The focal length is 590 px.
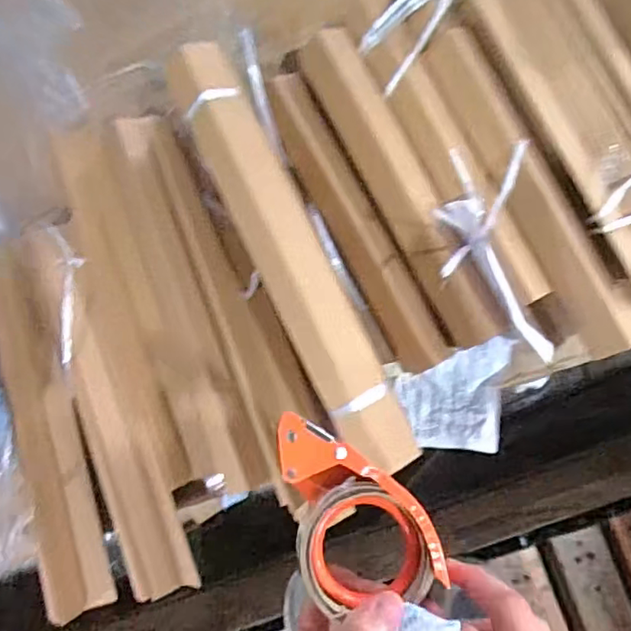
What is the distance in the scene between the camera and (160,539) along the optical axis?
2.548ft

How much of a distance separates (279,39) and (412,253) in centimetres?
38.5

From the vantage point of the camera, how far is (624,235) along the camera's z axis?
27.39 inches

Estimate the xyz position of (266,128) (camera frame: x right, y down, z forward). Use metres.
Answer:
(-0.062, -0.236, 0.741)

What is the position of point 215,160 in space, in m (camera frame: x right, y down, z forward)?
(-0.113, -0.176, 0.663)

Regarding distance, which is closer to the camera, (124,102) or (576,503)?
(124,102)

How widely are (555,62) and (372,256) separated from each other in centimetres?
33.0

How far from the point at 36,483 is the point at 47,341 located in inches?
7.69

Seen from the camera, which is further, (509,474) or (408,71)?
(509,474)

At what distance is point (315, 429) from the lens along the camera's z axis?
37.4cm

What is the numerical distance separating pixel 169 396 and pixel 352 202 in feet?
1.221

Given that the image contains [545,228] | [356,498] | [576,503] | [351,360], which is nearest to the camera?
[356,498]

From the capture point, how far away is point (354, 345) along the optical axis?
25.92 inches

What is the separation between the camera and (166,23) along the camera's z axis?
36.48 inches

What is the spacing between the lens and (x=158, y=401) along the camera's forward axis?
0.827m

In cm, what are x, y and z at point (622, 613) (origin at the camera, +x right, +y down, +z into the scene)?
(49.0, 47.5, 93.7)

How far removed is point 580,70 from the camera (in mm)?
737

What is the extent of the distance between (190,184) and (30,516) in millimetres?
489

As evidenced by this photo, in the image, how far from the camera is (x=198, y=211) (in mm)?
754

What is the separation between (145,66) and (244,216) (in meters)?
0.406

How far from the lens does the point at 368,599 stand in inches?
13.87

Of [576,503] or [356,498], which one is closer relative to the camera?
[356,498]

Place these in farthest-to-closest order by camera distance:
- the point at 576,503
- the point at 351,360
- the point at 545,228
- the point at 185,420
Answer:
the point at 576,503 > the point at 185,420 > the point at 545,228 > the point at 351,360
